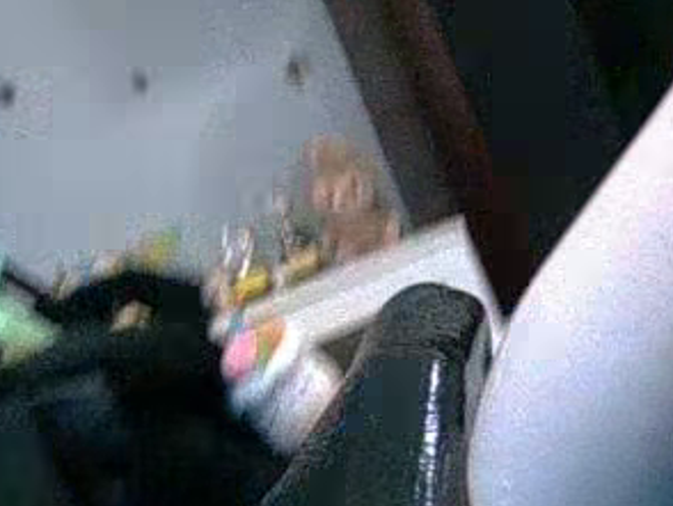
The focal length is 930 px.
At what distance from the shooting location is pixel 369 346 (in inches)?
3.05

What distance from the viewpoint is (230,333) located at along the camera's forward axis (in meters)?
0.657

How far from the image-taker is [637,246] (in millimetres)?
57

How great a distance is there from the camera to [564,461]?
59mm

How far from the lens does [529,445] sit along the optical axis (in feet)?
0.201

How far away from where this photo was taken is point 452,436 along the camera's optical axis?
6.5 cm

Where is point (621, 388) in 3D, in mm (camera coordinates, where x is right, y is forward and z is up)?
(18, 57, -9)

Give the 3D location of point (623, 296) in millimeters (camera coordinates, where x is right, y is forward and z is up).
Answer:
(18, 57, -3)

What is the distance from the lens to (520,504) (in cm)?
6.1

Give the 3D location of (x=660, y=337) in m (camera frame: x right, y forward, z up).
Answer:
(0.020, 0.056, -0.005)

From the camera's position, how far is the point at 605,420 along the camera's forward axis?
58mm

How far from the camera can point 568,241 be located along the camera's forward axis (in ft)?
0.212
